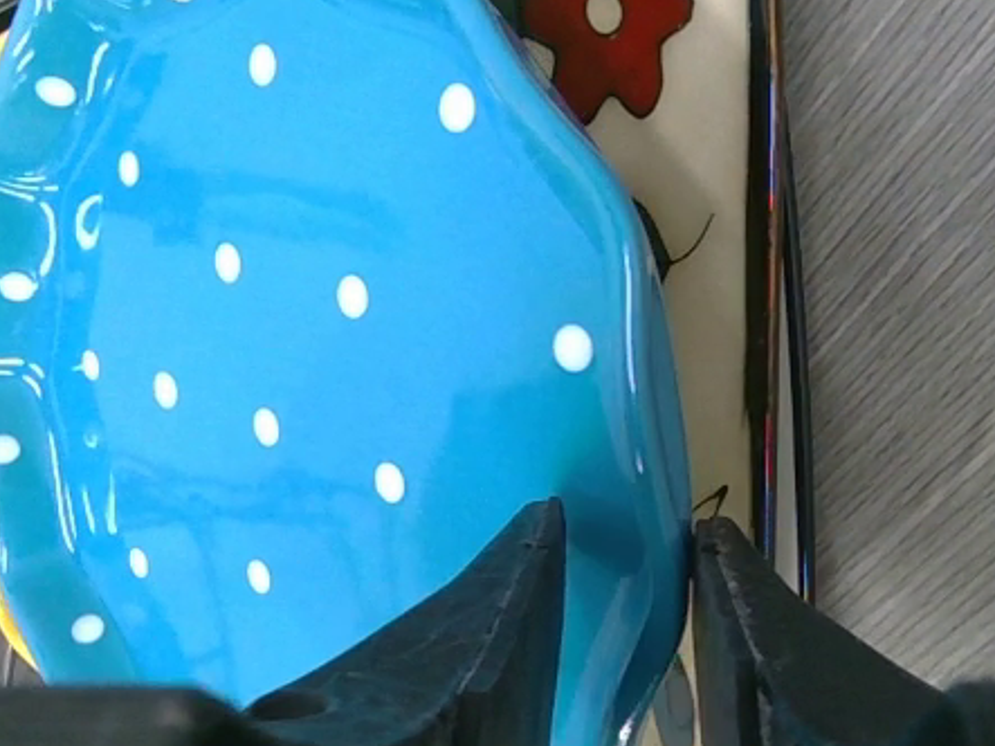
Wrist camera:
Should the blue plate @ (293, 311) go down or up in the frame in order to reach the white square plate @ (697, 131)?
up

Direction check: does moving the white square plate @ (697, 131) to the blue plate @ (293, 311) mean going left or right in the image?
left

